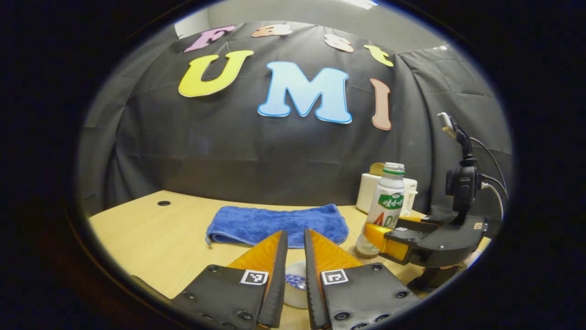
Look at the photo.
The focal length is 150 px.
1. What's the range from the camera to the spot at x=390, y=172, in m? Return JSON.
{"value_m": 0.206}
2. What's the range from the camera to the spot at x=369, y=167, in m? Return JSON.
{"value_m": 0.648}
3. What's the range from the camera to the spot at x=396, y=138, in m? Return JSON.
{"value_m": 0.652}
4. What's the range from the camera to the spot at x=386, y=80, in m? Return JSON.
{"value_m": 0.606}
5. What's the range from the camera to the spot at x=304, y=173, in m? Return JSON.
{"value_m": 0.608}
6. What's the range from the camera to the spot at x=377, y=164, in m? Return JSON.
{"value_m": 0.536}
